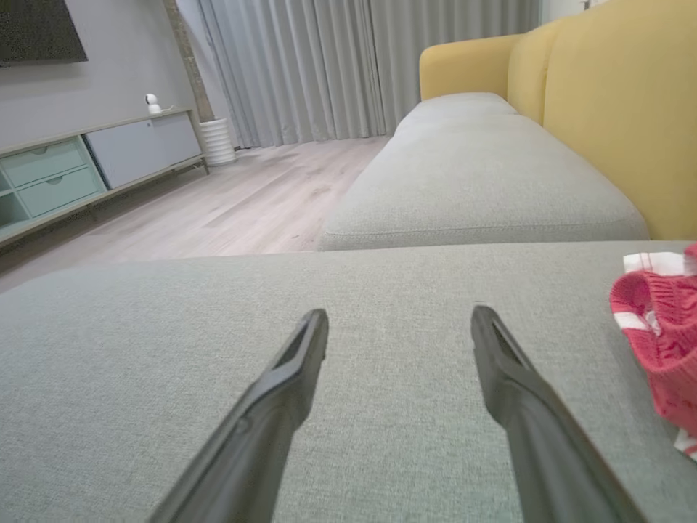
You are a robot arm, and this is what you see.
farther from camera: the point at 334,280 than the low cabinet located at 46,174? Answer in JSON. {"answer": false}
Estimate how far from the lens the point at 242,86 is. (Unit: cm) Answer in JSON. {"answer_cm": 380}
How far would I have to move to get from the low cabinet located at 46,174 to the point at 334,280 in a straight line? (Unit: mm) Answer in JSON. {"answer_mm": 2182}
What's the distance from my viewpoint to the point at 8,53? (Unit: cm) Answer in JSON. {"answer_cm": 197}
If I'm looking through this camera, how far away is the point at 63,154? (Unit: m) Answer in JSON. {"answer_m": 2.01}
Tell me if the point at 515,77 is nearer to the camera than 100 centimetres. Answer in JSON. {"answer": false}
